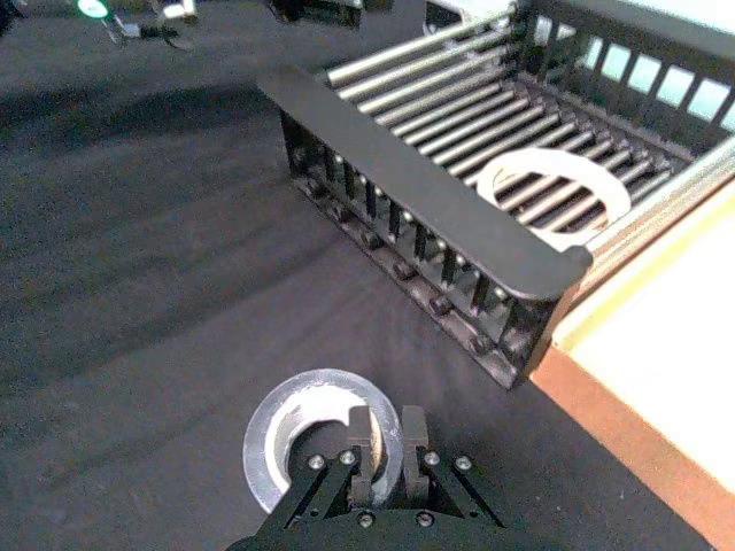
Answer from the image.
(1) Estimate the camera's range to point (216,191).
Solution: ~0.337 metres
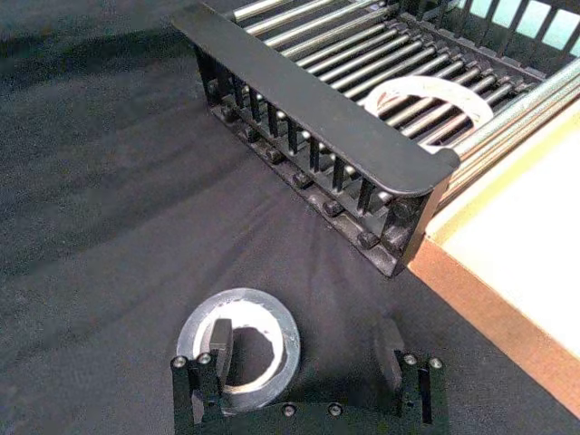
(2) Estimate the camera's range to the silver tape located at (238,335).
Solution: ~0.192 metres
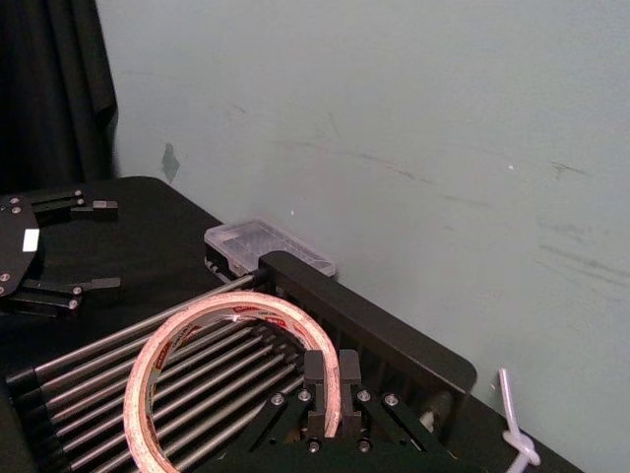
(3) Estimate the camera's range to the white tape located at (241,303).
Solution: ~0.193 metres
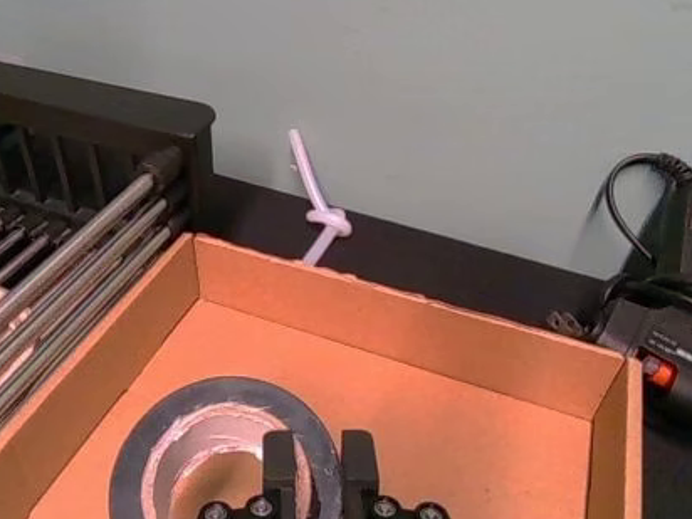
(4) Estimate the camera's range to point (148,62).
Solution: ~0.402 metres
